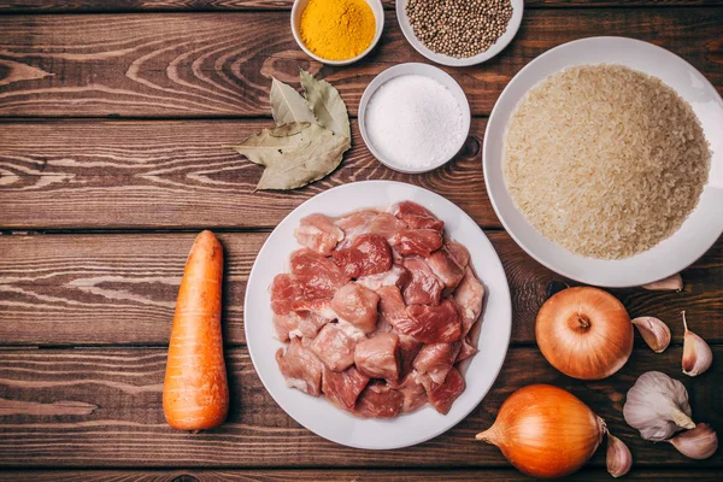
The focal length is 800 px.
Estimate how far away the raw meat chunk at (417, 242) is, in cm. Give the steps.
Edge pixels: (391, 243), (443, 243)
Physical size ≈ 4.1 cm
Apparent size = 443 − 391 = 52 px
Distance from the camera = focal length × physical size / apparent size = 800 × 4.1 / 52 = 63.1 cm
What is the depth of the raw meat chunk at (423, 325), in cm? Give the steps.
Edge pixels: (393, 328), (461, 319)
Physical size ≈ 5.4 cm
Apparent size = √((461 − 393)² + (328 − 319)²) = 69 px
Distance from the camera = focal length × physical size / apparent size = 800 × 5.4 / 69 = 62.6 cm
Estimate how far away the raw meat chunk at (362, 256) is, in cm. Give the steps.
Edge pixels: (334, 262), (391, 248)
Physical size ≈ 4.7 cm
Apparent size = √((391 − 334)² + (262 − 248)²) = 59 px
Distance from the camera = focal length × physical size / apparent size = 800 × 4.7 / 59 = 63.7 cm
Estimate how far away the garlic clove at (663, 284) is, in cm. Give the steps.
Edge pixels: (643, 288), (681, 276)
Physical size ≈ 3.4 cm
Apparent size = √((681 − 643)² + (288 − 276)²) = 40 px
Distance from the camera = focal length × physical size / apparent size = 800 × 3.4 / 40 = 68.0 cm
